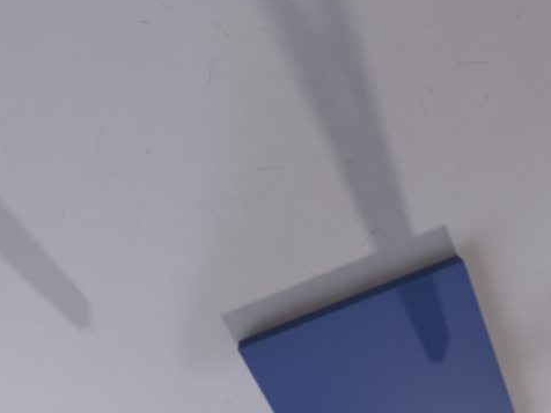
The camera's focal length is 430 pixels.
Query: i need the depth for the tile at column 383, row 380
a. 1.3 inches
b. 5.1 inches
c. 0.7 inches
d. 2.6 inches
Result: b
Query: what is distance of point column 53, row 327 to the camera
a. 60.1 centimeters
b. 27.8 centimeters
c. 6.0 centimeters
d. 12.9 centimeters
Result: d
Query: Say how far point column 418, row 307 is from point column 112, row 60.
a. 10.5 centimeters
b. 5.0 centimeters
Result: a
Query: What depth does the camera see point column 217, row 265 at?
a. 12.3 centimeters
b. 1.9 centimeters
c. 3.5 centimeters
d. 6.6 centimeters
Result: a
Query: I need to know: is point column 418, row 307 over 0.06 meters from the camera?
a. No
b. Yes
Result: b
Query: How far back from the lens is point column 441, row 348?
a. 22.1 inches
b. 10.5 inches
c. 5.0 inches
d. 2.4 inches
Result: c
